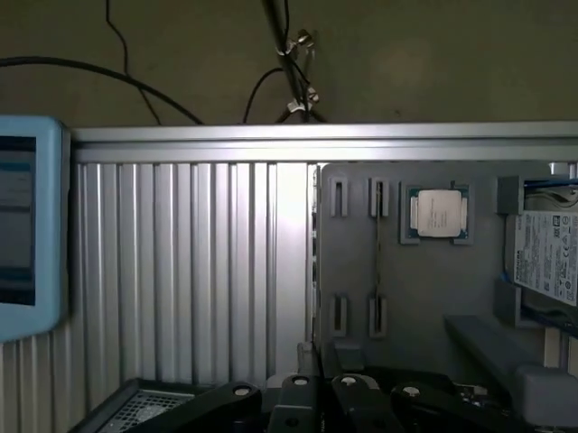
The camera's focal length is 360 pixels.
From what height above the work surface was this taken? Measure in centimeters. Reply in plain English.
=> The camera is 35.0 cm above the work surface.
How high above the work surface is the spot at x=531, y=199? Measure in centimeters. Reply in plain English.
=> Measured up from the work surface, the spot at x=531, y=199 is at 5.3 cm.
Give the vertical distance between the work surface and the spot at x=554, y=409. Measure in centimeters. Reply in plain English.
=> Relative to the work surface, the height of the spot at x=554, y=409 is 14.5 cm.
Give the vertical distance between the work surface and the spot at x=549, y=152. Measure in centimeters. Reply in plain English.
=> Measured up from the work surface, the spot at x=549, y=152 is at 0.0 cm.
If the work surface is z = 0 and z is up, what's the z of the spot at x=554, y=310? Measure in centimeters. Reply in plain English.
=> Measured up from the work surface, the spot at x=554, y=310 is at 8.3 cm.
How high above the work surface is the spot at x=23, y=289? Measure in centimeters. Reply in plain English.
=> Measured up from the work surface, the spot at x=23, y=289 is at 3.6 cm.
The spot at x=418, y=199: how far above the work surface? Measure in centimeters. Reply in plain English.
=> Relative to the work surface, the height of the spot at x=418, y=199 is 2.1 cm.
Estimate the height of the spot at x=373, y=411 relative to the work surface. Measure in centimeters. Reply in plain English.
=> Relative to the work surface, the height of the spot at x=373, y=411 is 26.2 cm.
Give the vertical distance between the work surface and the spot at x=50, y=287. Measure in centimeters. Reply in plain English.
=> Relative to the work surface, the height of the spot at x=50, y=287 is 3.8 cm.
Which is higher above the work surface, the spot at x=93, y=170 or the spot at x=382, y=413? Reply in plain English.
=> Of the spot at x=93, y=170 and the spot at x=382, y=413, the spot at x=382, y=413 is higher.
